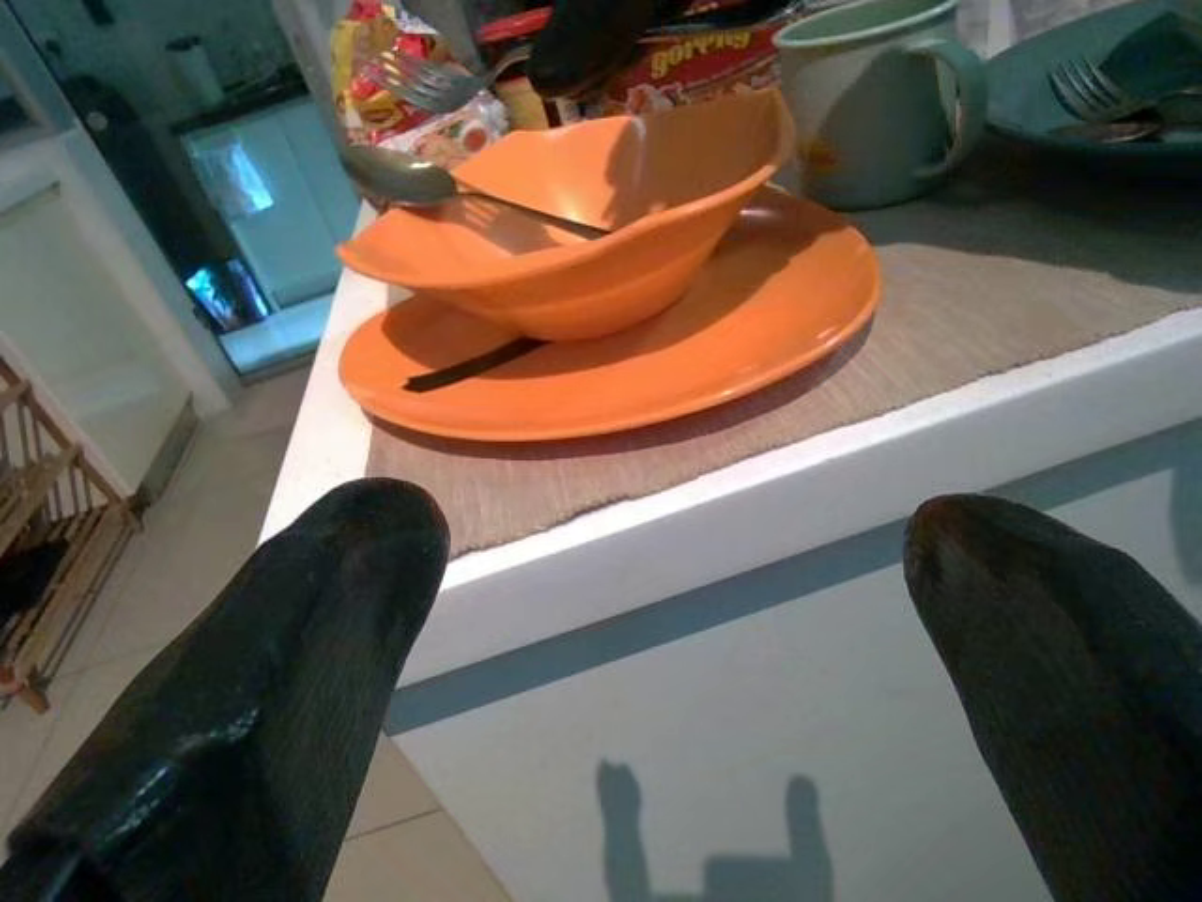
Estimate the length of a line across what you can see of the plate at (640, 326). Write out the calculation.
True span ~ 20.5 cm
Endpoints: (367, 411), (873, 255)
Apparent span = sqrt((873 - 367)**2 + (411 - 255)**2) = 530 px
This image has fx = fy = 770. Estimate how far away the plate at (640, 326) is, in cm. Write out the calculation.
Distance = focal length * true span / apparent span = 770 * 20.5 / 530 = 29.8 cm
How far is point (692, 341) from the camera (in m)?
0.299
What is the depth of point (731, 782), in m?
0.343
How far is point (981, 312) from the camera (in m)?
0.272
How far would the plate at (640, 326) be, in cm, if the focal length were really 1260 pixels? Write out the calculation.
Distance = focal length * true span / apparent span = 1260 * 20.5 / 530 = 48.7 cm
